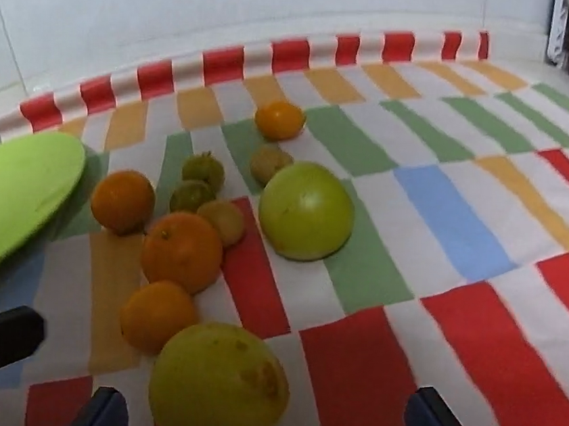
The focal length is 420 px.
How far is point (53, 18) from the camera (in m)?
0.341
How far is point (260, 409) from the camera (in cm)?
13.1
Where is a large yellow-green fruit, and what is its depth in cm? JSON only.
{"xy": [220, 391], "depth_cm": 12.9}
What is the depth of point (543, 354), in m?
0.165
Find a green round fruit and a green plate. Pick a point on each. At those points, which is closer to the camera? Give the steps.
Green round fruit: at (306, 211), depth ~ 19.5 cm
Green plate: at (21, 180), depth ~ 31.3 cm
Depths: 19.5 < 31.3
Answer: green round fruit
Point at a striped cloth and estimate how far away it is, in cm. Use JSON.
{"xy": [521, 266], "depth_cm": 20.5}
